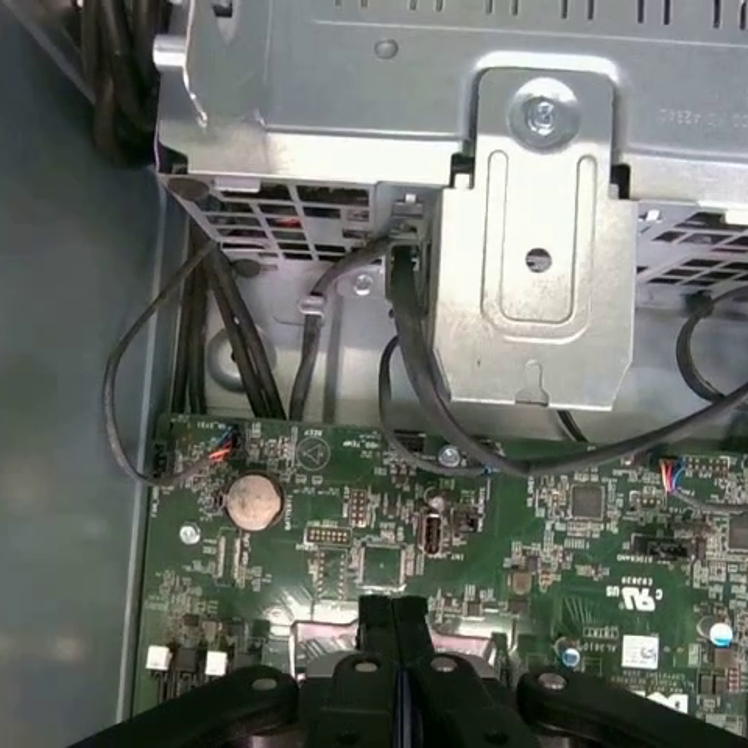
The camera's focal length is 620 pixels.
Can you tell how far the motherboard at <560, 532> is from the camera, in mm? 227
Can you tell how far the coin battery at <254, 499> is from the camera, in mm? 224
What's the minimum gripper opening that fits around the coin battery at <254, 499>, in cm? 2.2
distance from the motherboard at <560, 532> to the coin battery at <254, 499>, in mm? 113
